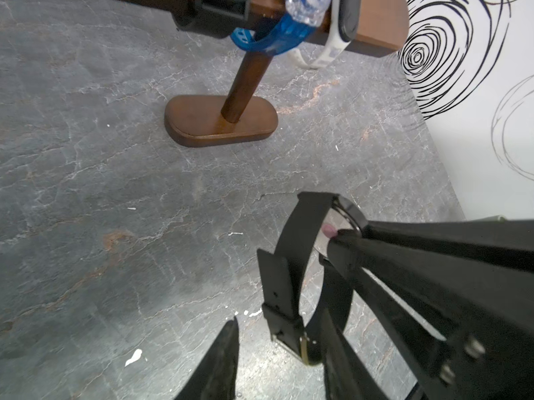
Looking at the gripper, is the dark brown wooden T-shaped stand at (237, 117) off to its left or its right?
Left
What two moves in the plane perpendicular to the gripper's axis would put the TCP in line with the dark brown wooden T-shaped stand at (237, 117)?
Left by 4.3 cm / up by 5.6 cm
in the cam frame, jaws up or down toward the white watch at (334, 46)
Up
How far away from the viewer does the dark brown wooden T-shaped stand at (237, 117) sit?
About 23.2 cm
